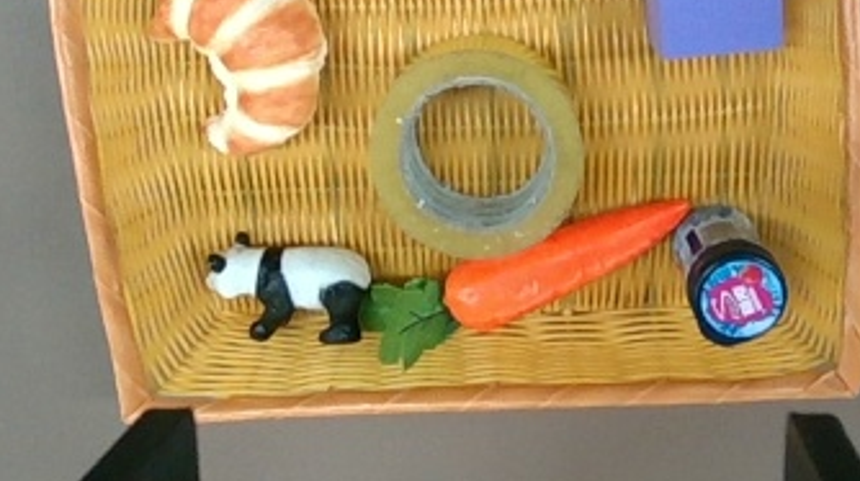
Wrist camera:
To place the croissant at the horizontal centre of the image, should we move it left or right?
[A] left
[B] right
B
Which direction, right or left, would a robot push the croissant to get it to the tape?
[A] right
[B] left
A
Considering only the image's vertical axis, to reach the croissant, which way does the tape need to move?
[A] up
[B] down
A
